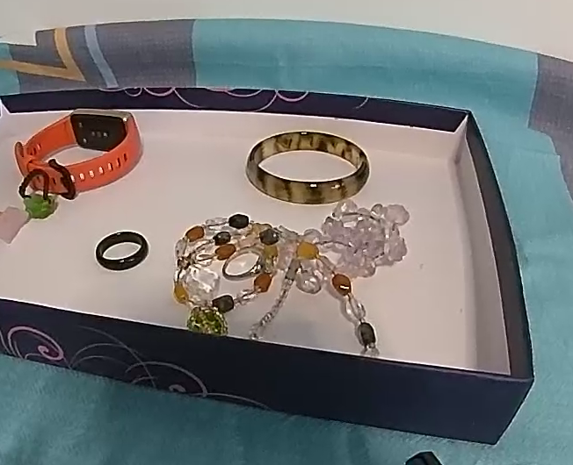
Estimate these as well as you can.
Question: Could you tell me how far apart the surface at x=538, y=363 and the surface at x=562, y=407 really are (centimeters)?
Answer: It comes to 2.1 cm.

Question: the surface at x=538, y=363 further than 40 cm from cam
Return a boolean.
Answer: False

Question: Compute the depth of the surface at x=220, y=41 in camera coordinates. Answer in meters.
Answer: It's 0.386 m away.

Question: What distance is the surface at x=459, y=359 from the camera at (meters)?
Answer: I'd say 0.180 m.

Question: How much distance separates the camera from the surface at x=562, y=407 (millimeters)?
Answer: About 163 mm from the camera.

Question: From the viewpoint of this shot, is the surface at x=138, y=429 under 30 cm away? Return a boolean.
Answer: True

